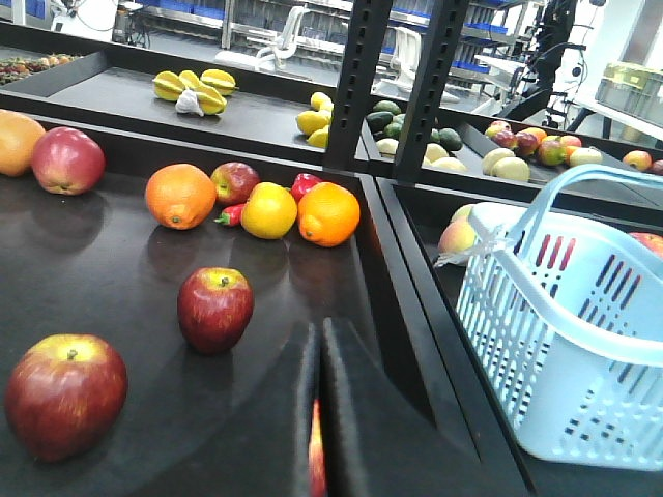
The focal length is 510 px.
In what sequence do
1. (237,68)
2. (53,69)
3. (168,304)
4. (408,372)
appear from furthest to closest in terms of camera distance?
1. (237,68)
2. (53,69)
3. (168,304)
4. (408,372)

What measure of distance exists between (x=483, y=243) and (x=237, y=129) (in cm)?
86.0

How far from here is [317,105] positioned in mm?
1548

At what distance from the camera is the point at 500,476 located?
0.365m

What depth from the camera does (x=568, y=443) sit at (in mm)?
447

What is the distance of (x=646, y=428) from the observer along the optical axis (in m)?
0.441

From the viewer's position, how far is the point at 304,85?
163.5cm

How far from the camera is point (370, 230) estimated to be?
735 millimetres

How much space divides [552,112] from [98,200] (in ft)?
7.387

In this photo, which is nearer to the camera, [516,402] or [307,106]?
[516,402]

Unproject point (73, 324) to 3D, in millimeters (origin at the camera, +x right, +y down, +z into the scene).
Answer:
(-240, 96, 509)

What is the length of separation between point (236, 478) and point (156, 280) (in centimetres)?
56.8

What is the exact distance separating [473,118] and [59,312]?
1429 millimetres

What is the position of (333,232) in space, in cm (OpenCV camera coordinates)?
(2.3, 0.7, 73.7)

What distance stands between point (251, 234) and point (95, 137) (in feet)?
1.043

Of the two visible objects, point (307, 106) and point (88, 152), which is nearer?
point (88, 152)

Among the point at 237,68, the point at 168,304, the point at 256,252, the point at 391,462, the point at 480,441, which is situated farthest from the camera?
the point at 237,68

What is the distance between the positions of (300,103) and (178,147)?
33.99 inches

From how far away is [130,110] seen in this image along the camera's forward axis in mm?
1221

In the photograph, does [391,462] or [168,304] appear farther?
[168,304]

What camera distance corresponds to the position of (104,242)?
0.664 m

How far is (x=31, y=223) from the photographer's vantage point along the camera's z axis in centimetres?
67.4

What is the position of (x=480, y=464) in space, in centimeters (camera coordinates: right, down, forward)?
(11.6, 16.9, 36.9)
